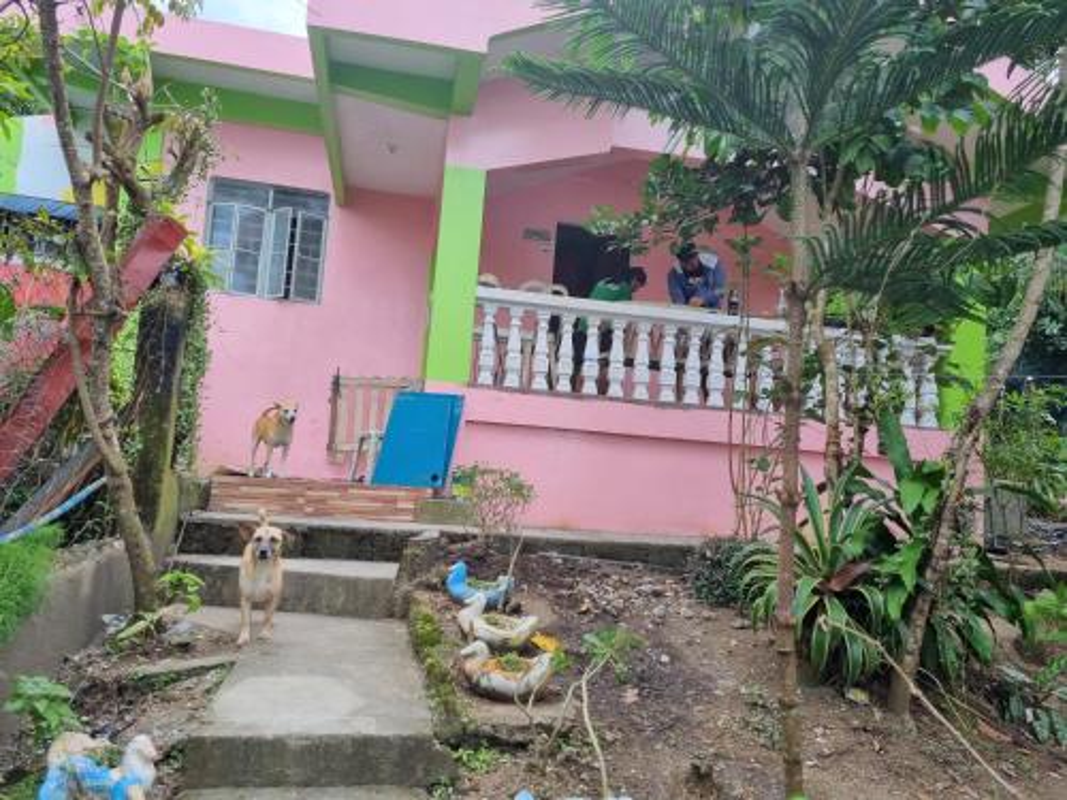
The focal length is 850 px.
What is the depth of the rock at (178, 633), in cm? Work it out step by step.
Edges: (164, 632), (198, 632)
Physical span ~ 15.7 cm
Span in pixels = 198 - 164 = 34 px
Distance = focal length * physical span / span in pixels = 850 * 15.7 / 34 = 392.5 cm
